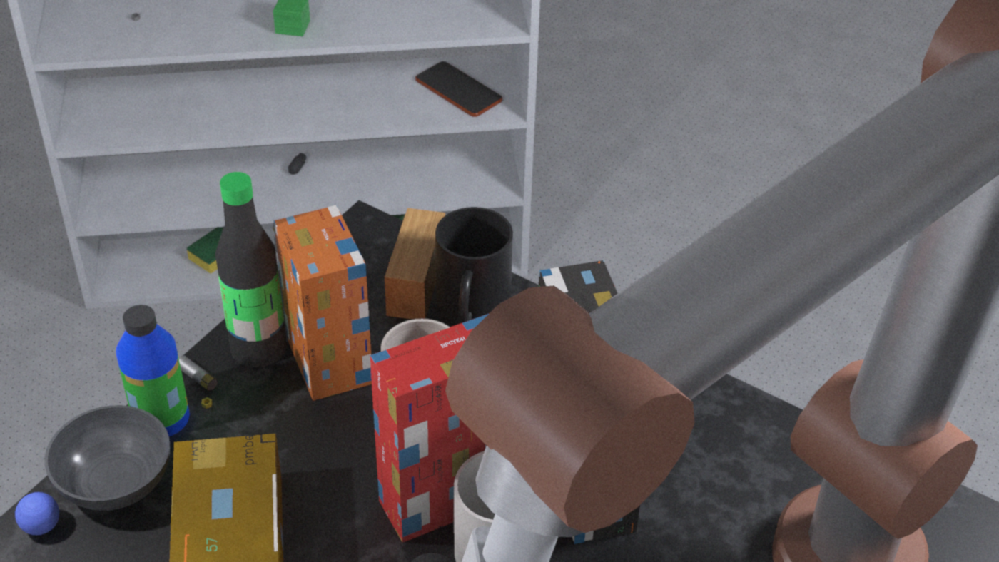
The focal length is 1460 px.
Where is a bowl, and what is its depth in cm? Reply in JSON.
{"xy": [108, 457], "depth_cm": 144.6}
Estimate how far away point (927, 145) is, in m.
0.950
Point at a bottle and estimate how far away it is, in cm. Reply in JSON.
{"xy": [249, 279], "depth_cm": 145.2}
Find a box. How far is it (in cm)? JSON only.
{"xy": [325, 301], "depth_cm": 141.9}
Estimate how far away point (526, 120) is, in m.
2.533
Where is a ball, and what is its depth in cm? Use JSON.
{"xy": [37, 513], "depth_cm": 135.8}
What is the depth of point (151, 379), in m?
1.409
